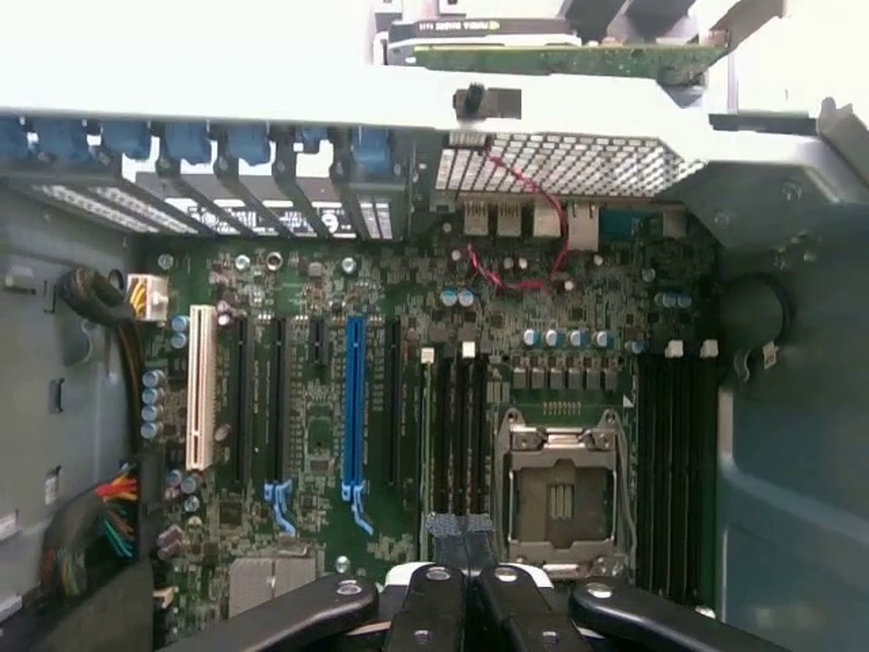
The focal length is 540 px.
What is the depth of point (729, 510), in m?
0.296
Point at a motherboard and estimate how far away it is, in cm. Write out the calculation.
Location: (363, 401)
Endpoints: (146, 442), (640, 398)
Apparent size = √((640 − 146)² + (442 − 398)²) = 496 px
Physical size ≈ 27.7 cm
Depth = focal length × physical size / apparent size = 540 × 27.7 / 496 = 30.2 cm
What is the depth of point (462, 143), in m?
0.169
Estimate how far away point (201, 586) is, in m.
0.291
